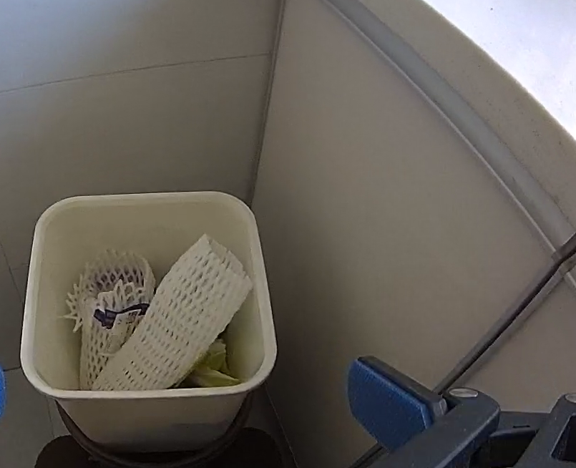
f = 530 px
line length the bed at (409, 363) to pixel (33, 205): no bed in this image
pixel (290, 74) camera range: 51 centimeters
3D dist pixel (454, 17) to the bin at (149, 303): 38 centimeters
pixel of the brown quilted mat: not in this picture
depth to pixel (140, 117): 52 centimeters
